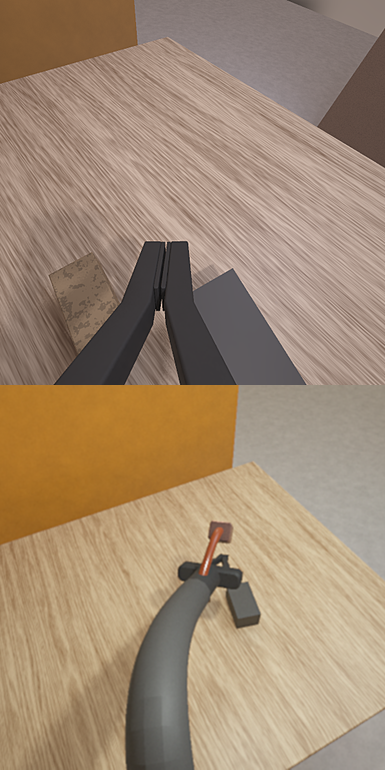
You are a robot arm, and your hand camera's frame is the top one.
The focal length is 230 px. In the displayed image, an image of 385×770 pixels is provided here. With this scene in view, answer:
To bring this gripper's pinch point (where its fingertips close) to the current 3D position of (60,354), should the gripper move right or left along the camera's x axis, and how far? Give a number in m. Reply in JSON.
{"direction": "left", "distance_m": 0.090}

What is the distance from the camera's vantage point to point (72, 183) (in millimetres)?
264

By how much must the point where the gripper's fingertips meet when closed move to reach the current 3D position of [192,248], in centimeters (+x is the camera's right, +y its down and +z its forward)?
(1.1, 3.2, 13.6)

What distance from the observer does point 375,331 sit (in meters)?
0.209

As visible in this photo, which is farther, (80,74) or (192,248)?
(80,74)

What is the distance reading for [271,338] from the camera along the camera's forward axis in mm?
160

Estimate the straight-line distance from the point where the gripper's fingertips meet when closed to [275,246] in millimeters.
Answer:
181

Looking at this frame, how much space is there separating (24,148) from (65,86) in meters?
0.141

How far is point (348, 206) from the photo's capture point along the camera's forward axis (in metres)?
0.289

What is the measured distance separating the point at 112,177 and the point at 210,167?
0.124 meters

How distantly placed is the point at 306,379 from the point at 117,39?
2.336ft

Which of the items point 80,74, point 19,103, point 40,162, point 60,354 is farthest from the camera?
point 80,74

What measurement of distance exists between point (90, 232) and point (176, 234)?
87 mm

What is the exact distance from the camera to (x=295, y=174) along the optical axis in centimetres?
31.1

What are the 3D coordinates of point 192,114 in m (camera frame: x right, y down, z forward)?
(0.001, -0.123, 0.361)

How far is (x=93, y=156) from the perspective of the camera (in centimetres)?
29.0

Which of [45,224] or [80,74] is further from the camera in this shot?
[80,74]

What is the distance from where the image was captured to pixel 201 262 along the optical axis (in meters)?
0.228

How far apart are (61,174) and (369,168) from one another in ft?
1.369

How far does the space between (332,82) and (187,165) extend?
269.8cm

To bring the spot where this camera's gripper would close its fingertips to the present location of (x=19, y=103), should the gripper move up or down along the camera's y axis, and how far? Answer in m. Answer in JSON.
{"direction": "up", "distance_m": 0.155}

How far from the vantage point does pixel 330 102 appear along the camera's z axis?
2.091m

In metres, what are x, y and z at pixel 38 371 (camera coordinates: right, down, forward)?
(-0.113, 0.132, 0.169)

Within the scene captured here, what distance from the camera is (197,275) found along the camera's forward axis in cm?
22.1

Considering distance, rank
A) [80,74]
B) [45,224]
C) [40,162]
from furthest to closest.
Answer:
[80,74] > [40,162] > [45,224]

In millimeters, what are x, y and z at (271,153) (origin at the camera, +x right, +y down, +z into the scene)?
(113, -57, 330)
